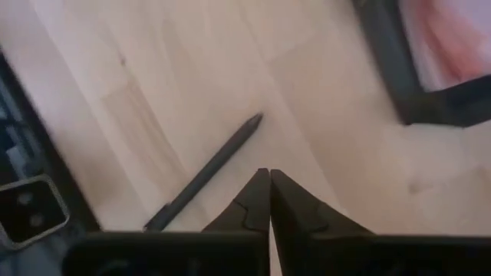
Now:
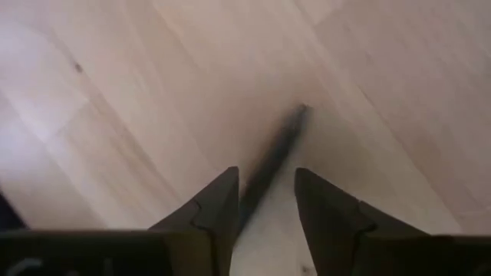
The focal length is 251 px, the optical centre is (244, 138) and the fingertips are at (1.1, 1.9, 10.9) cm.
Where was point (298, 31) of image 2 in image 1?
[258, 64]
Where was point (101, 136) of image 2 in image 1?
[131, 108]
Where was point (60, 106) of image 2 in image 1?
[105, 84]
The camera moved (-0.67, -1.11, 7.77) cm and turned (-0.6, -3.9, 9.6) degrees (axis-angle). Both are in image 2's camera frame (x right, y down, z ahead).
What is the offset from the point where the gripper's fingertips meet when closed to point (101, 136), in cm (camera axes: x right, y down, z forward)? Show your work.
In image 1: (131, 108)
Lens distortion: small
With the camera's turn undone = (131, 108) rotated by (0.6, 3.9, -9.6) degrees = (147, 124)
Parallax in x = 147 − 101 = 46 px
Pixels from centre = 147 − 244 = -97 px
Depth = (focal length × move right − pixels from centre × move ahead) ÷ parallax = (251 × (-0.67) − (-97) × 7.77) ÷ 46 = (-168.17 − (-753.69)) ÷ 46 = 585.52 ÷ 46 = 12.7 cm
Right of the camera = (x − centre x) × depth ÷ focal length = (101 − 244) × 12.7 ÷ 251 = -7.2 cm
Down from the camera = (y − centre y) × depth ÷ focal length = (136 − 138) × 12.7 ÷ 251 = -0.1 cm
Offset = (right, down, depth) − fingertips = (-7.2, -0.1, 12.7) − (1.1, 1.9, 10.9) = (-8.3, -2.0, 1.8) cm
If I closed now, would that point be between the fingertips? no
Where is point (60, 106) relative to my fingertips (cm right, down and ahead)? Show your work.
In image 1: (105, 84)
Lens distortion: small
With the camera's turn undone = (105, 84) rotated by (0.6, 3.9, -9.6) degrees = (119, 105)
Parallax in x = 119 − 60 = 59 px
Pixels from centre = 119 − 244 = -125 px
Depth = (focal length × move right − pixels from centre × move ahead) ÷ parallax = (251 × (-0.67) − (-125) × 7.77) ÷ 59 = (-168.17 − (-971.25)) ÷ 59 = 803.08 ÷ 59 = 13.6 cm
Right of the camera = (x − centre x) × depth ÷ focal length = (60 − 244) × 13.6 ÷ 251 = -10.0 cm
Down from the camera = (y − centre y) × depth ÷ focal length = (106 − 138) × 13.6 ÷ 251 = -1.7 cm
Offset = (right, down, depth) − fingertips = (-10.0, -1.7, 13.6) − (1.1, 1.9, 10.9) = (-11.1, -3.6, 2.7) cm
If I closed now, would that point be between the fingertips? no
